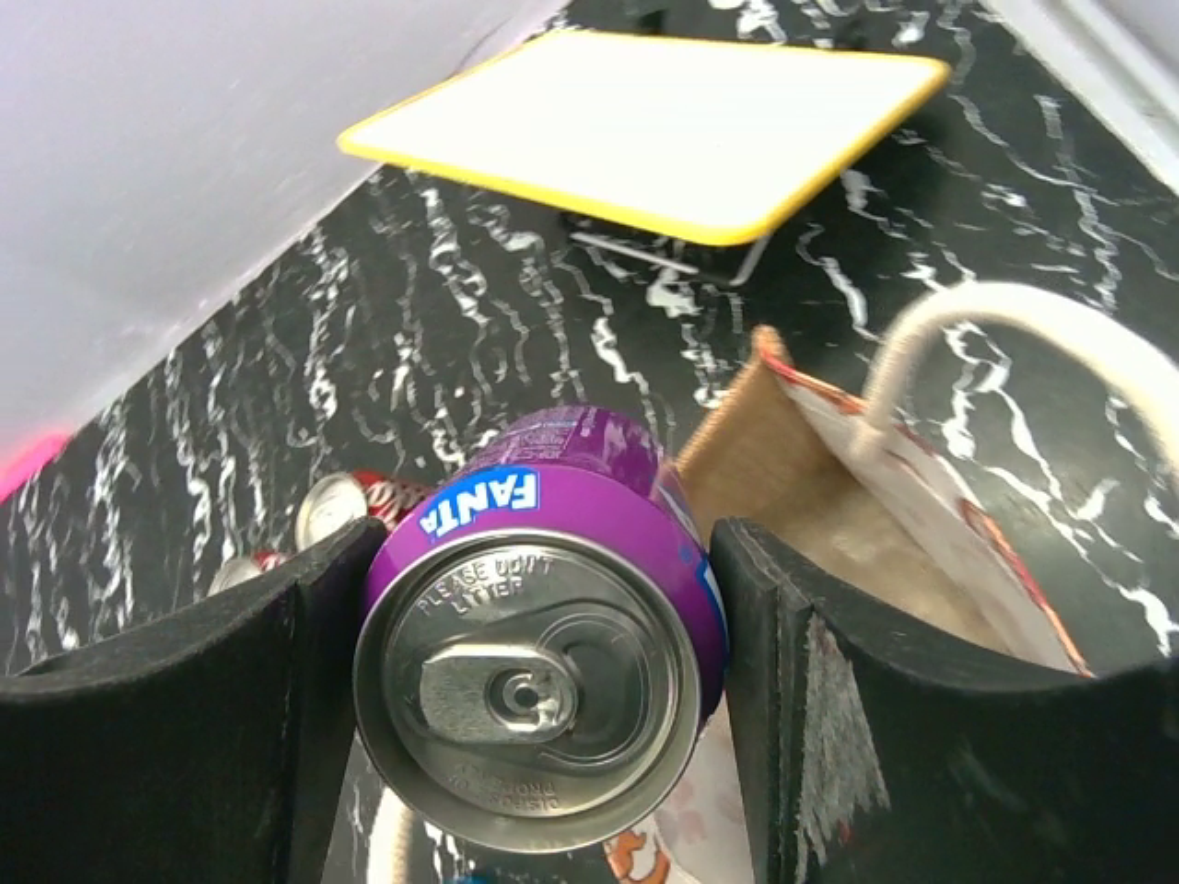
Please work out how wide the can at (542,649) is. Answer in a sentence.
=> The real width of the can at (542,649) is roughly 2.3 in.
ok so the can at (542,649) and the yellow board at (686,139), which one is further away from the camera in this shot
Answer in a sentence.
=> Measured from the camera, the farther of the can at (542,649) and the yellow board at (686,139) is the yellow board.
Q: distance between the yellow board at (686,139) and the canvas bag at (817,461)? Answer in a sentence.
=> The actual distance between the yellow board at (686,139) and the canvas bag at (817,461) is close to 6.8 in.
